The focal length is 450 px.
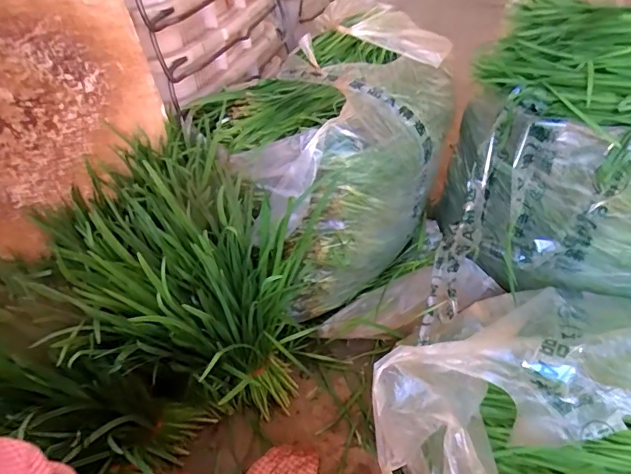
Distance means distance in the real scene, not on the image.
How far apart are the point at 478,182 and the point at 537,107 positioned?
0.456ft

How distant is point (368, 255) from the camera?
32.68 inches

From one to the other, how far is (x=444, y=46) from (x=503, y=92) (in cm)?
21.5

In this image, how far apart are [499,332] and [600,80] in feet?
1.279

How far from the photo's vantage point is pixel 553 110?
0.665 meters

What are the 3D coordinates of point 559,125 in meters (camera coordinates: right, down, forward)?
(0.355, -0.161, 0.643)

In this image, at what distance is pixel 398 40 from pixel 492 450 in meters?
0.702

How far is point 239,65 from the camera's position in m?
0.980

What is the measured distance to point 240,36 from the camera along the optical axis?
922 millimetres

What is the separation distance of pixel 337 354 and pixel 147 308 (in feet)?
1.359

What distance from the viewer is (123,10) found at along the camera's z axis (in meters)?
0.655

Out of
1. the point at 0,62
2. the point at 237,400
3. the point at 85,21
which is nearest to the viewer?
the point at 0,62

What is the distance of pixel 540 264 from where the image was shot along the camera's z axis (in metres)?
0.749

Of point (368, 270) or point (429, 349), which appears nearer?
point (429, 349)

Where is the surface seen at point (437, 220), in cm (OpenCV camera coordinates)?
(28.2, -3.6, 103.1)

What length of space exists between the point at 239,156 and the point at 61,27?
0.259 metres

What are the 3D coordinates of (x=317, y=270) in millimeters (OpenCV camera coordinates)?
(6, 61, 800)

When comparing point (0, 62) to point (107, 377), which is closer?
point (0, 62)

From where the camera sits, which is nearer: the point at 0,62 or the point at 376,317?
the point at 0,62

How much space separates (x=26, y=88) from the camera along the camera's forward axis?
1.812ft

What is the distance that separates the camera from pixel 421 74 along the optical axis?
0.852 meters

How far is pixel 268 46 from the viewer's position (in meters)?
1.047

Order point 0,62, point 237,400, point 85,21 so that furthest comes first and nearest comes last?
1. point 237,400
2. point 85,21
3. point 0,62
